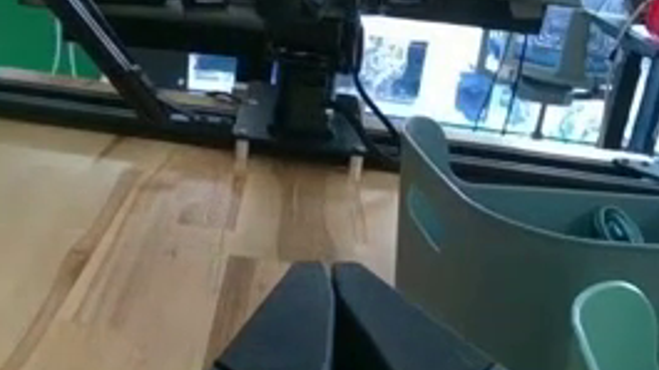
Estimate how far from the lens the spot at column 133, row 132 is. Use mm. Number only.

755

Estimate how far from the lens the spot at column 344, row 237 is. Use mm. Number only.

615

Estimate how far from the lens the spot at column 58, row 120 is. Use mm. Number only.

749

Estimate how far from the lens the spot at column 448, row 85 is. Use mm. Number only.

3454

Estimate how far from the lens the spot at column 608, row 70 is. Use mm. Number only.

3009

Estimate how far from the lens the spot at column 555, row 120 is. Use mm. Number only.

3312

